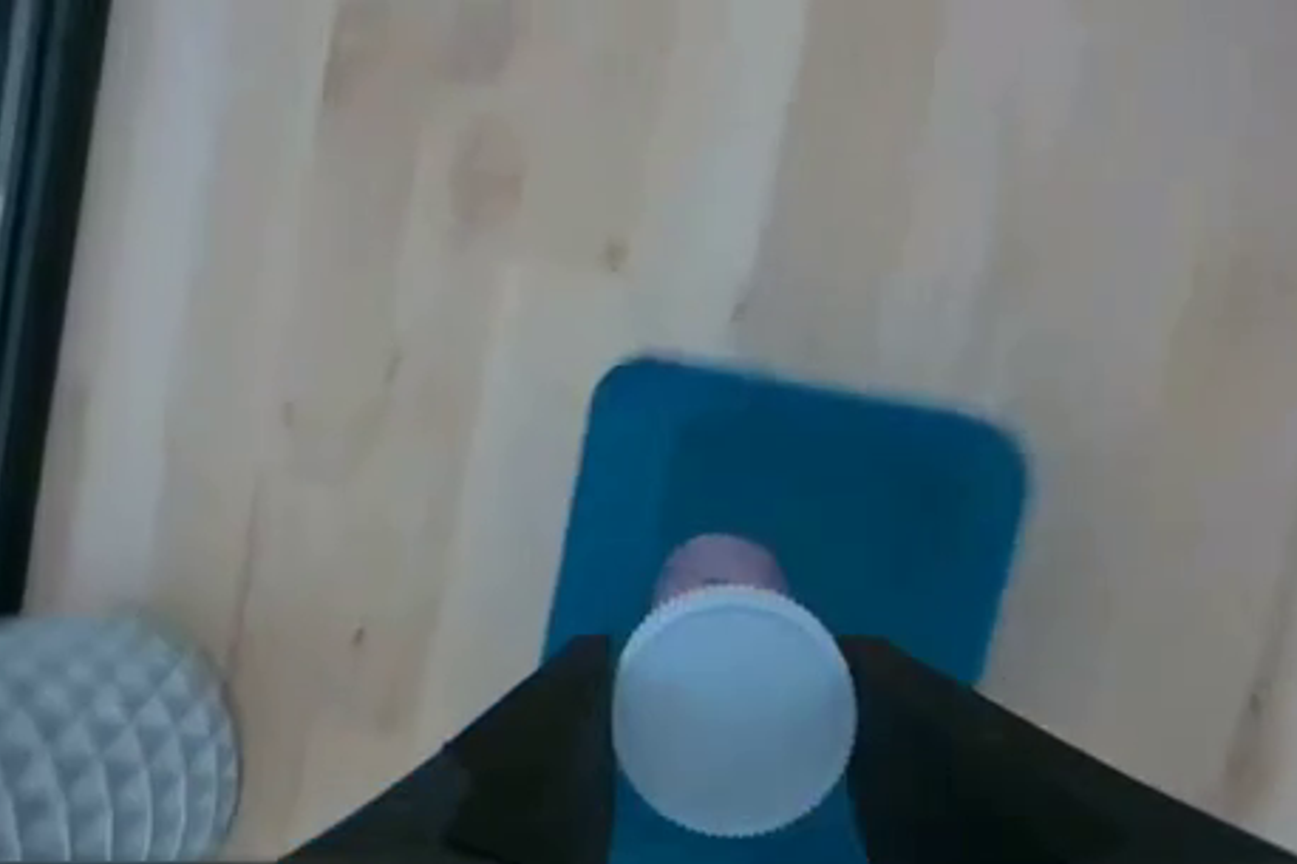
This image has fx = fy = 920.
Q1. 0.01 m: is the white-capped bottle near 729,709 wider than that?
A1. yes

Q2. What depth would a depth sensor at the camera report for the white-capped bottle near 729,709? Give it in meters.
A2. 0.100 m

